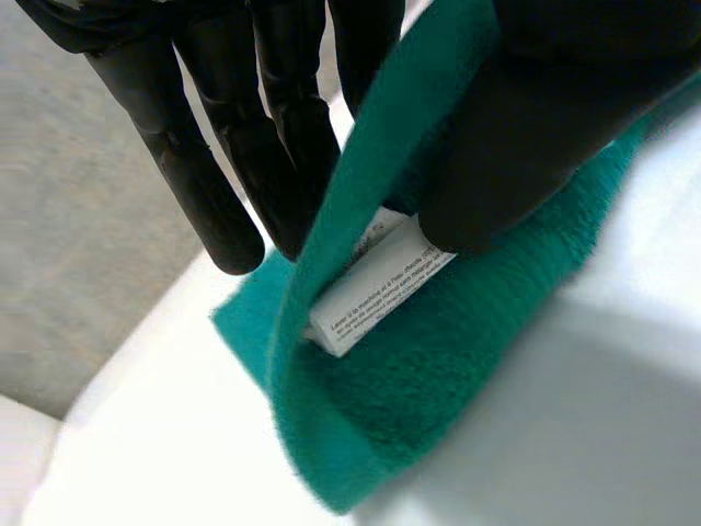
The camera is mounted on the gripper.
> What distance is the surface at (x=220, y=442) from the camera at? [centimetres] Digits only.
23.3
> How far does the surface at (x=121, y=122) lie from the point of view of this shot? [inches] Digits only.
20.8
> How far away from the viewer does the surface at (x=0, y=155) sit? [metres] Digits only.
0.485
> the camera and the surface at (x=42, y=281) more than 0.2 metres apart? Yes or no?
Yes
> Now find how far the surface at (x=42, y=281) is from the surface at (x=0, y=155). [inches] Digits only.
6.0
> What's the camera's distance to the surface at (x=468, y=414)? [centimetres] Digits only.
13.9
